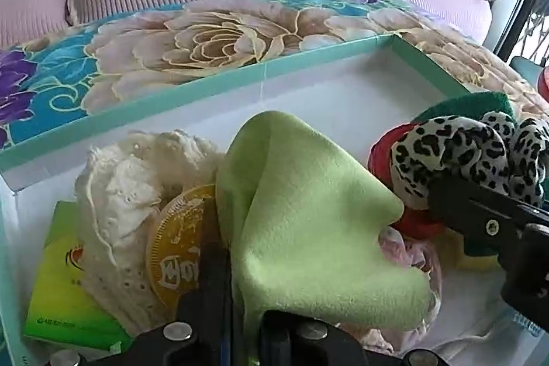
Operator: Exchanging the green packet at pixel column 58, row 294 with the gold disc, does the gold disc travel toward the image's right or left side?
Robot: left
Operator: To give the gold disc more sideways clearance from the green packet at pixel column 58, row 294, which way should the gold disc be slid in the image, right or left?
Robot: right
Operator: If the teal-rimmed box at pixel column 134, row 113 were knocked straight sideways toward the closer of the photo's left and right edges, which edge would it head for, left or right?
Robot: left
